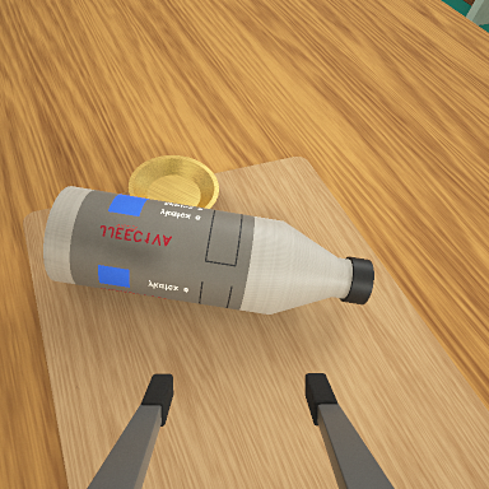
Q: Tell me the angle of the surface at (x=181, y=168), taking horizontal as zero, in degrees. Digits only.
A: 41
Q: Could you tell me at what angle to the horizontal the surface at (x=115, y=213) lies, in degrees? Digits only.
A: 1
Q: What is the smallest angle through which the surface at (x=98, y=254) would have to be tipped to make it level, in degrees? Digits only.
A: 50
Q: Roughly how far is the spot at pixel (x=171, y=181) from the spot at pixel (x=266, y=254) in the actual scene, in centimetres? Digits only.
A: 13.6
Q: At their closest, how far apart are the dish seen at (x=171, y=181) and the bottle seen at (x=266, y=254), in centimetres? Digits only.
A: 1.2
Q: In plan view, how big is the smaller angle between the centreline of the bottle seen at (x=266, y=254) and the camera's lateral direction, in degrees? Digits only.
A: 5
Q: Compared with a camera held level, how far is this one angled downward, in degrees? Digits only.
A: 53
